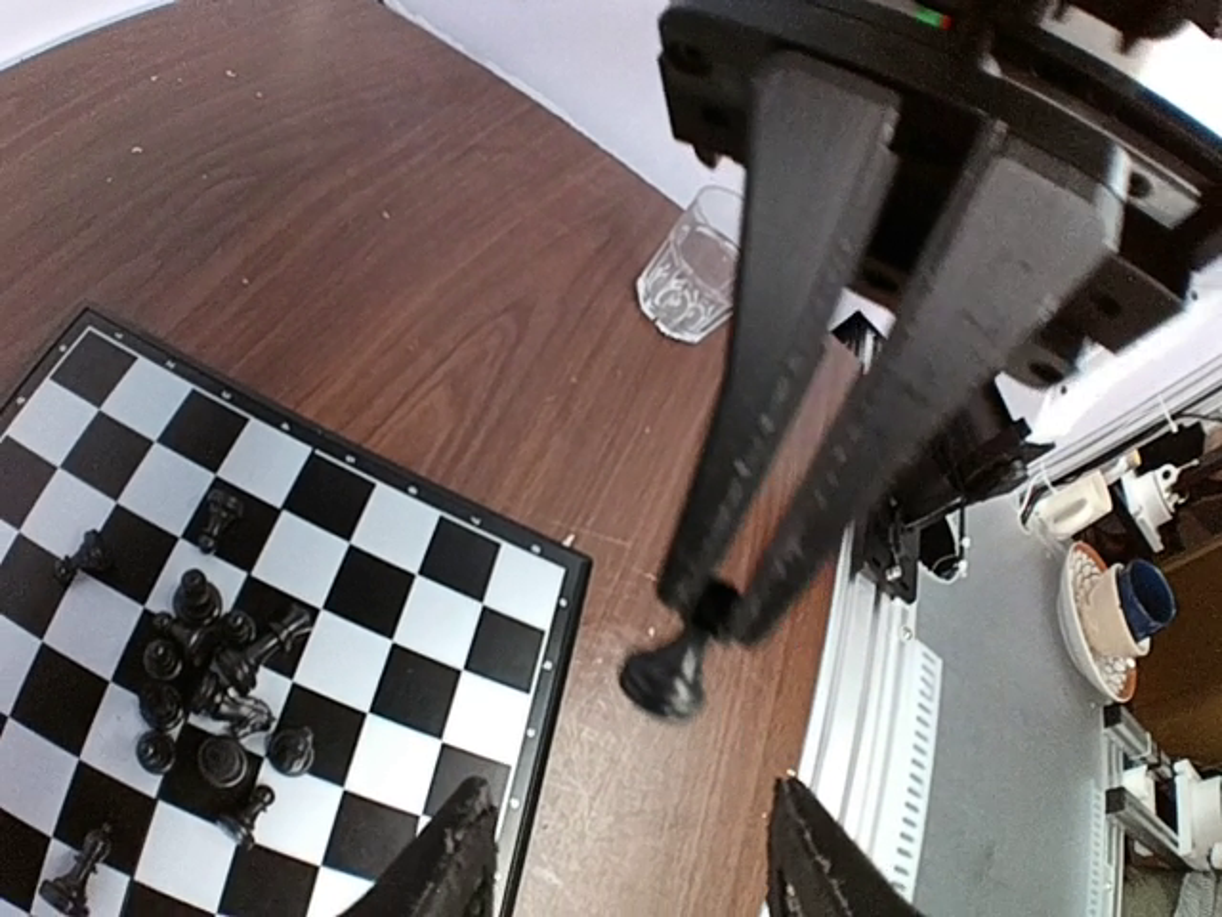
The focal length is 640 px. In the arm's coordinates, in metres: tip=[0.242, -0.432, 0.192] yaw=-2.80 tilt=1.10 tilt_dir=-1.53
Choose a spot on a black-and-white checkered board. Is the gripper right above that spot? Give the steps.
Black-and-white checkered board: at (426, 677)
Where the gripper would land: (406, 826)
Offset right in the image ≈ -0.002 m
Offset up in the image ≈ 0.061 m
Image right, in the arm's axes = (cos(yaw), sin(yaw)) = (cos(-2.80), sin(-2.80)) = (-0.942, -0.335)
Image up, in the arm's axes = (-sin(yaw), cos(yaw)) = (0.335, -0.942)
Move = offset right · image right + offset up · image up = -0.002 · (-0.942, -0.335) + 0.061 · (0.335, -0.942) = (0.022, -0.057) m
Goal = tip + move = (0.242, -0.432) + (0.022, -0.057) = (0.264, -0.489) m
Distance to move = √(0.022² + (-0.057)²) = 0.061 m
Lined up (within 0.02 m)? 0.061 ≥ 0.02, so no
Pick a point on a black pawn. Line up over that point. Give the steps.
Black pawn: at (235, 822)
Where the gripper would land: (406, 826)
Offset right in the image ≈ -0.067 m
Offset up in the image ≈ -0.011 m
Image right, in the arm's axes = (cos(yaw), sin(yaw)) = (cos(-2.80), sin(-2.80)) = (-0.942, -0.335)
Image up, in the arm's axes = (-sin(yaw), cos(yaw)) = (0.335, -0.942)
Move = offset right · image right + offset up · image up = -0.067 · (-0.942, -0.335) + (-0.011) · (0.335, -0.942) = (0.059, 0.033) m
Goal = tip + move = (0.242, -0.432) + (0.059, 0.033) = (0.301, -0.399) m
Distance to move = √(0.059² + 0.033²) = 0.068 m
Lined up before the move (within 0.02 m)? 0.068 ≥ 0.02, so no
